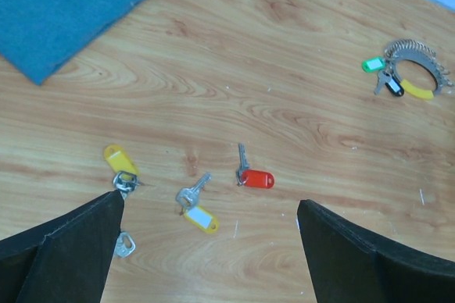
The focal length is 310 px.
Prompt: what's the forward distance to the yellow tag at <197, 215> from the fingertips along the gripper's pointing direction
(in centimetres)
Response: 10.2 cm

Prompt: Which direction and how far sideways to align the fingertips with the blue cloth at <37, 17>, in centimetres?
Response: 18.8 cm left

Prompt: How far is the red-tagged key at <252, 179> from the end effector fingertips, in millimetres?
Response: 249 mm

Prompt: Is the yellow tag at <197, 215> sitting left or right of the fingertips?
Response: left

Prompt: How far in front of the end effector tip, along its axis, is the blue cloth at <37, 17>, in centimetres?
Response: 23.8 cm

